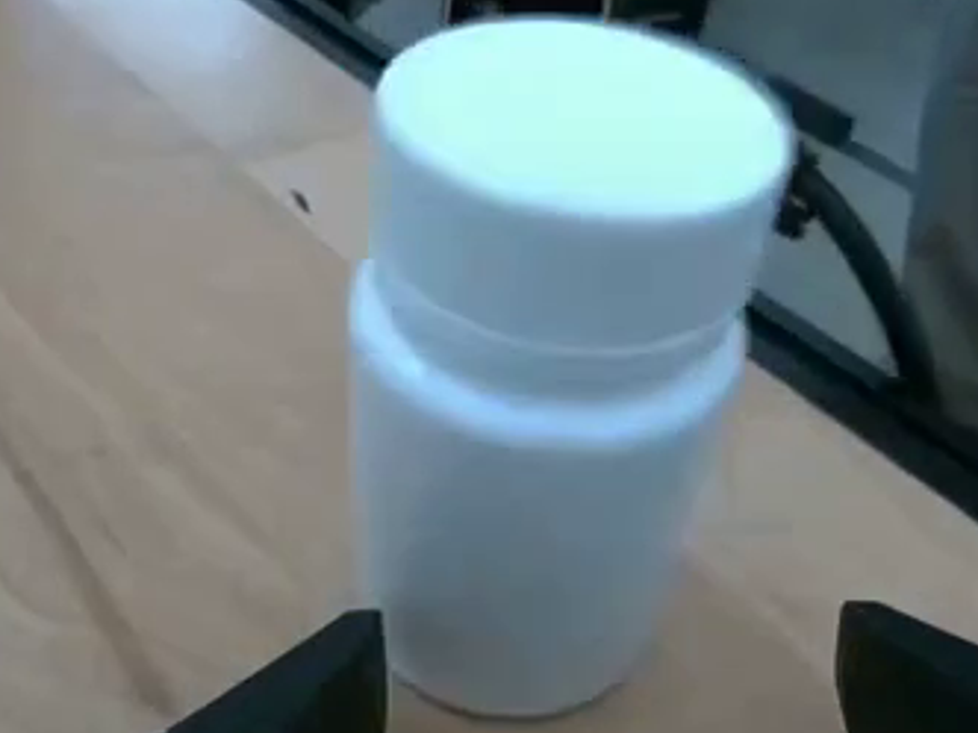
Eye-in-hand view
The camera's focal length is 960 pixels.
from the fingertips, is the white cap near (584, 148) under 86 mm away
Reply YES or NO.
YES
